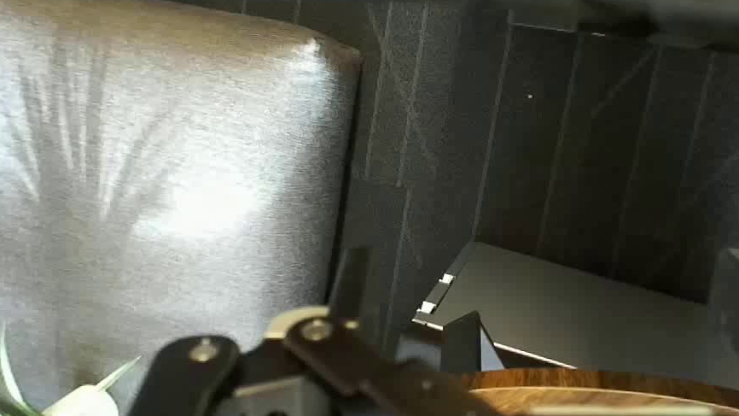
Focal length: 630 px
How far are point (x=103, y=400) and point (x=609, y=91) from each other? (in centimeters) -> 114.2 centimeters
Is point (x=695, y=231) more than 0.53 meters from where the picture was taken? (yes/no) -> Yes
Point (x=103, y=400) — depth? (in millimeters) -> 1163 millimeters
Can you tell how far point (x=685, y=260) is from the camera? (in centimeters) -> 128.8 centimeters
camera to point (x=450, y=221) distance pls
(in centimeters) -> 142.7 centimeters
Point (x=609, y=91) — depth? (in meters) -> 1.277 meters
